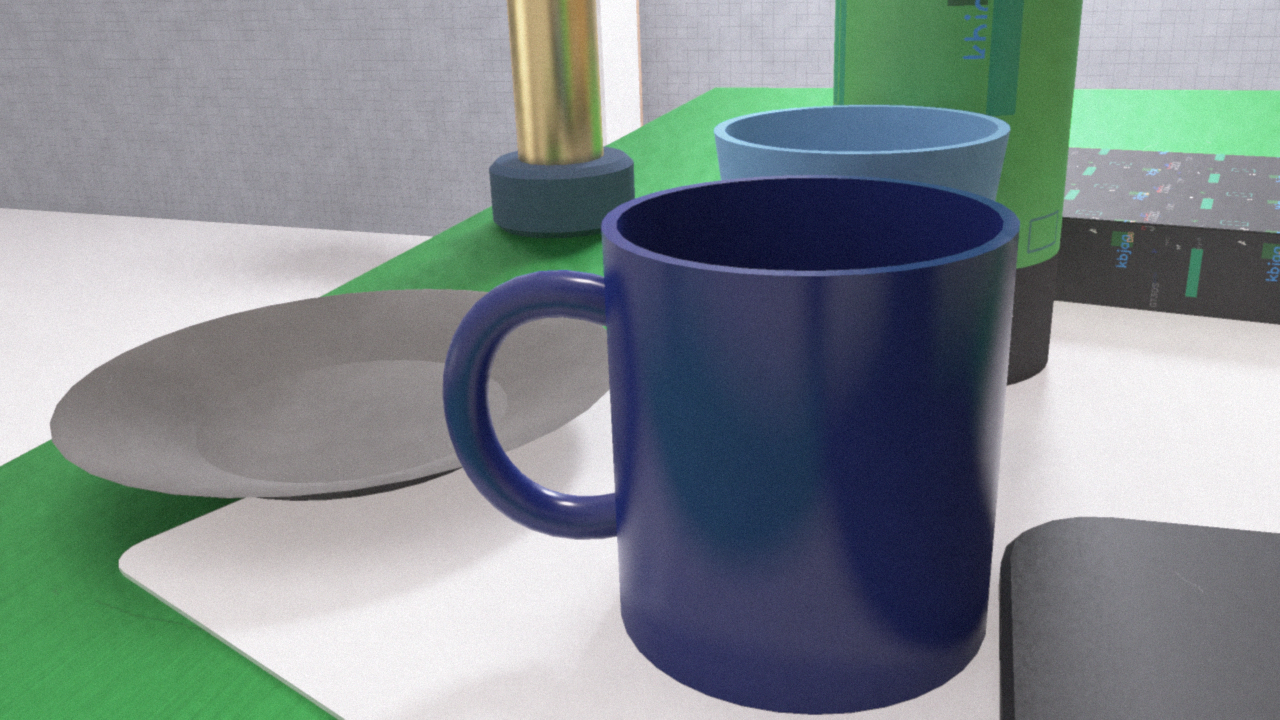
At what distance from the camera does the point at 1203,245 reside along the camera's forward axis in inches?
16.59

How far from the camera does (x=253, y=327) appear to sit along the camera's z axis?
1.346 ft

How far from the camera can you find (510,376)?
15.03 inches

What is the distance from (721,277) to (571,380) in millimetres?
165

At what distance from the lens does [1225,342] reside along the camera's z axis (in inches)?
15.89

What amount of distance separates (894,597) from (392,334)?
0.250 m

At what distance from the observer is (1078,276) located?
446 mm

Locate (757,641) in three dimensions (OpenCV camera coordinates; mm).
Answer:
(23, 54, 219)

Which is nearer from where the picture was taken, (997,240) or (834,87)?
(997,240)

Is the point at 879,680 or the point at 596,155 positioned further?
the point at 596,155

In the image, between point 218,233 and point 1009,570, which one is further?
point 218,233

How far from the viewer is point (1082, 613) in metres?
0.234

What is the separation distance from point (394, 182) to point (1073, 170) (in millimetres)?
3132

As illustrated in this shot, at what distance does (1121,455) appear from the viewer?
323mm

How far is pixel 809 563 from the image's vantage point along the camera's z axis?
211mm

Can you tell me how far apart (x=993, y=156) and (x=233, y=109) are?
143.80 inches

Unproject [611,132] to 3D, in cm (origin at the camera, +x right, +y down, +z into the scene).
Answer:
(-6.5, -52.1, 261.2)
